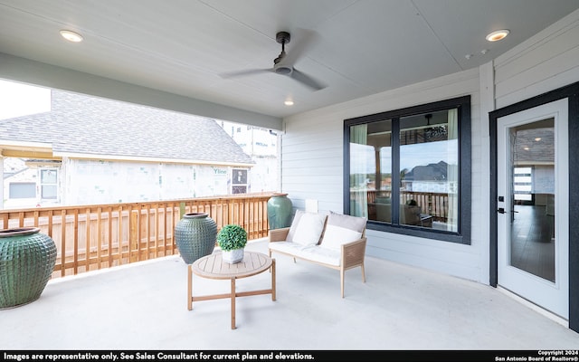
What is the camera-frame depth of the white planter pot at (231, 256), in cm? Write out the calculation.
Edges: (222, 257), (244, 255)
Actual size across the line of sight ≈ 24.1 cm
Apparent size = sqrt((244 - 222)^2 + (257 - 255)^2) = 22 px
Focal length ≈ 250 px
Depth = focal length * actual size / apparent size = 250 * 24.1 / 22 = 273.9 cm
